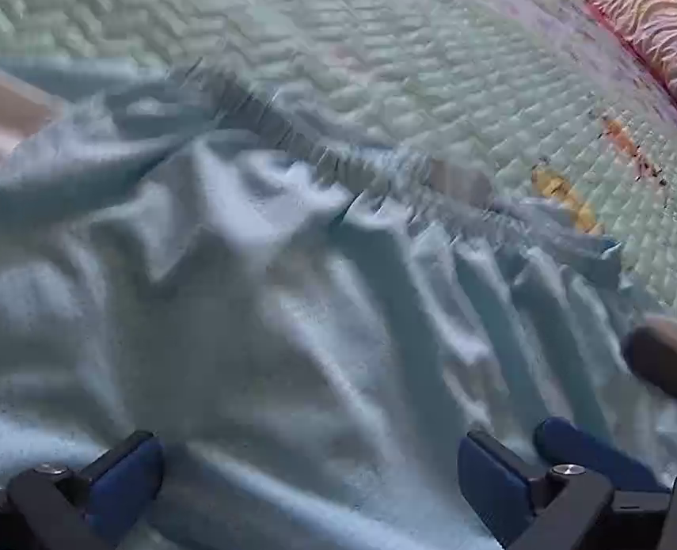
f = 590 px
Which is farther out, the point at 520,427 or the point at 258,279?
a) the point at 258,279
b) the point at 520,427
b) the point at 520,427
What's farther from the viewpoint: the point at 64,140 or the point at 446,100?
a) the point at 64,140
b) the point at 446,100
b) the point at 446,100
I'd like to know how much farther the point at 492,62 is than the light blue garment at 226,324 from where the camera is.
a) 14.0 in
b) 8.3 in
a) 14.0 in
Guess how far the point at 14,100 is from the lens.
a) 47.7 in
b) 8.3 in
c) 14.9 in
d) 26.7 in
b) 8.3 in
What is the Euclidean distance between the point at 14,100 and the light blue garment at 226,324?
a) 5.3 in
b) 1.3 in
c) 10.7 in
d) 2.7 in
a) 5.3 in
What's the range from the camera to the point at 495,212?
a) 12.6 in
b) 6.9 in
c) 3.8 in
a) 12.6 in
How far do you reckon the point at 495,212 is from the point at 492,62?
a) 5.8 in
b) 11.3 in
b) 11.3 in
